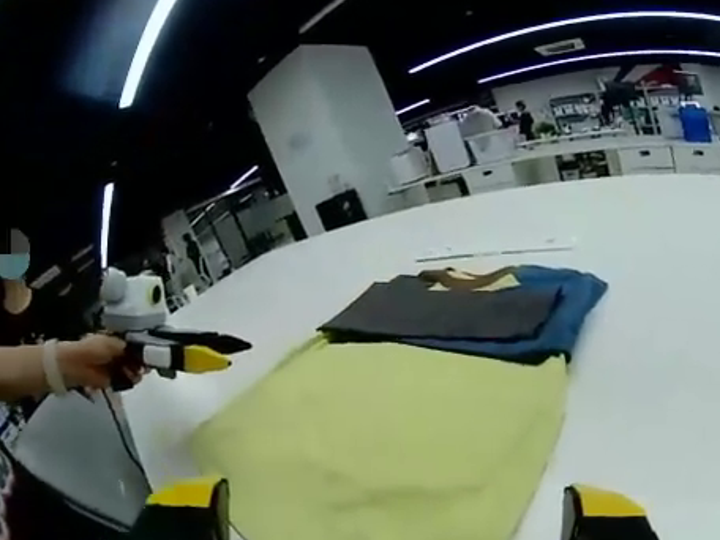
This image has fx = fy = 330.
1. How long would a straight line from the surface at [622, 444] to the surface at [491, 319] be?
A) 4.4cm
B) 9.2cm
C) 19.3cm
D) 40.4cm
C
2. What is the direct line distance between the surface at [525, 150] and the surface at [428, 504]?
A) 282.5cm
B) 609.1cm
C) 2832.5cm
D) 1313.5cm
A
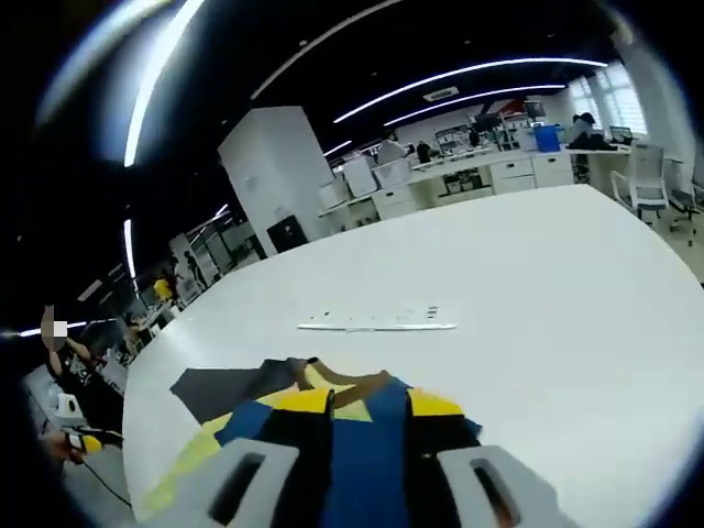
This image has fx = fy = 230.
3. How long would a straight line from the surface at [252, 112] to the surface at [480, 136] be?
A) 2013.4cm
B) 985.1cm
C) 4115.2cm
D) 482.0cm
D
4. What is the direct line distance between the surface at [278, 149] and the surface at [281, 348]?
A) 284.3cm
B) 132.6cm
A
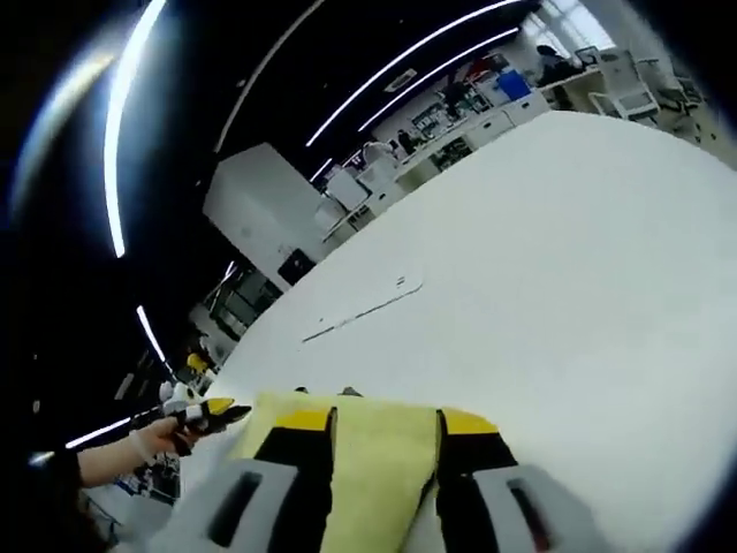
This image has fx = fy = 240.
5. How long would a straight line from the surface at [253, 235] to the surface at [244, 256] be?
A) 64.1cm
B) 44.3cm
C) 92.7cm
A
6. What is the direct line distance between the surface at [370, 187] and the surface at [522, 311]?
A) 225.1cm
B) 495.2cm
A
